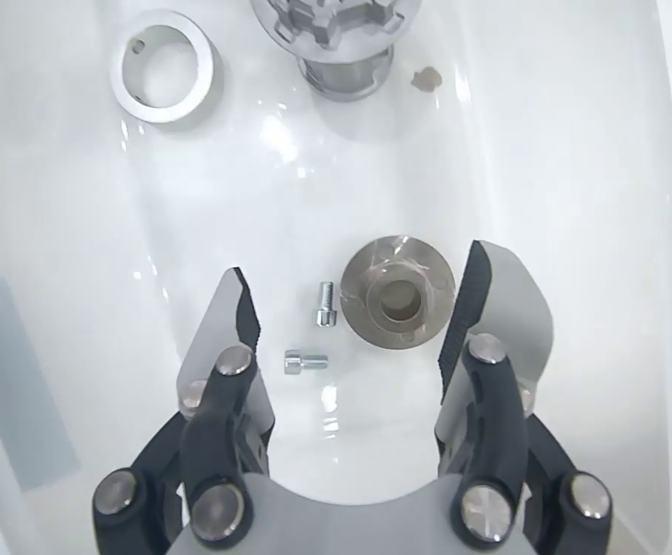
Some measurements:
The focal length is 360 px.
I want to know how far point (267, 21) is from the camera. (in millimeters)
113
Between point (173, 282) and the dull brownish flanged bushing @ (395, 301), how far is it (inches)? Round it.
4
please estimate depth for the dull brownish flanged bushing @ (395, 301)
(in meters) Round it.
0.17
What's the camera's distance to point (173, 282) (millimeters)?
190
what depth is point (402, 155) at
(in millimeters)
169
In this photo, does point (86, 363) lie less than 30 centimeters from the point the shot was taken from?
yes
